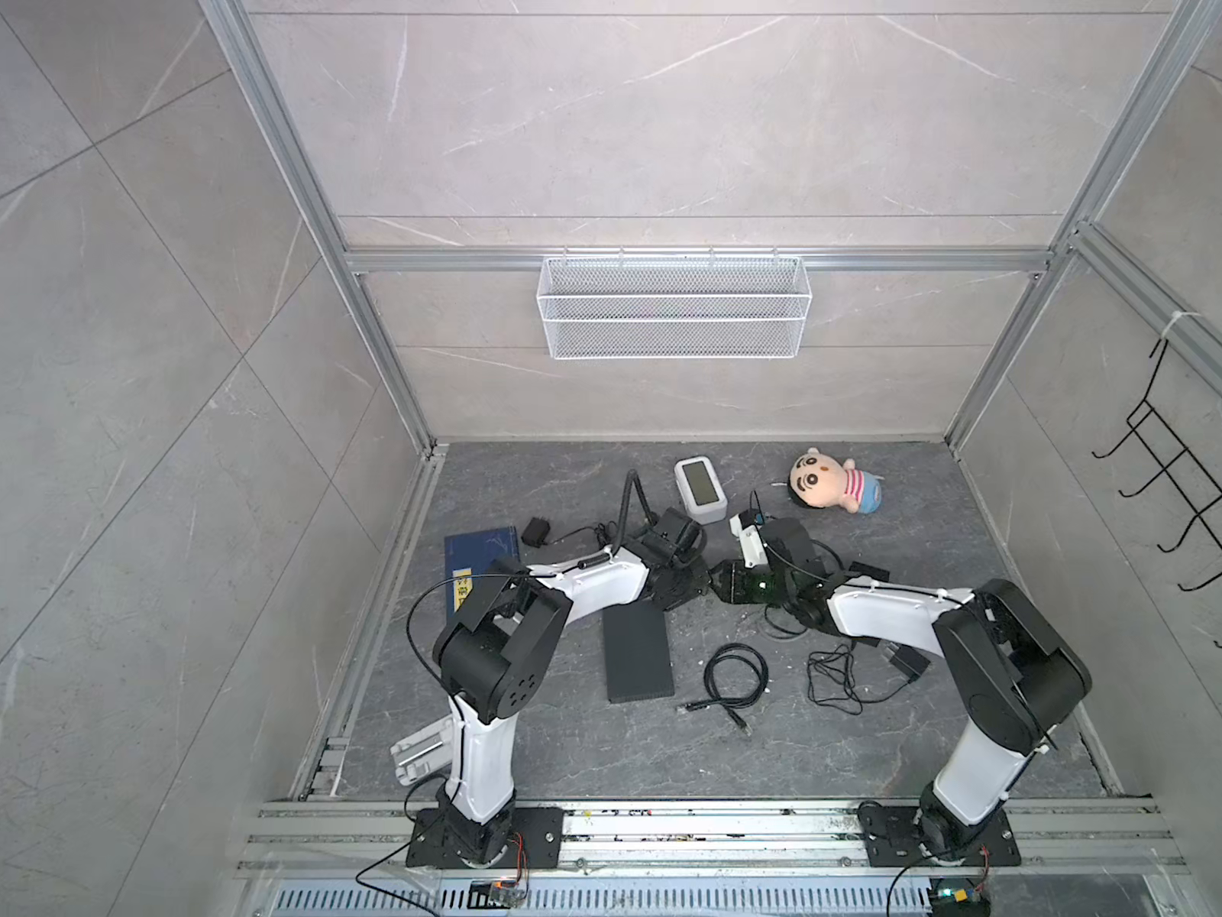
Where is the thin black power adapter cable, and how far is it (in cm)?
(831, 674), 89.7 cm
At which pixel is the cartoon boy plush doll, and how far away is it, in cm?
(816, 479), 105.3 cm
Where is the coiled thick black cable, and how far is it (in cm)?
(728, 649), 92.1 cm
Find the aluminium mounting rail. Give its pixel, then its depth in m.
(638, 839), 0.760 m
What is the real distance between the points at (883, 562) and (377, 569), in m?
0.970
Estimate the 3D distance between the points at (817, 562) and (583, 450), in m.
0.636
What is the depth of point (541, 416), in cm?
122.8
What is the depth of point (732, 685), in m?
0.888
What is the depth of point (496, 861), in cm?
72.2
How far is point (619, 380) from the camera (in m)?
1.151
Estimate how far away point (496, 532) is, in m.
1.080
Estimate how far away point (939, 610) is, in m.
0.536
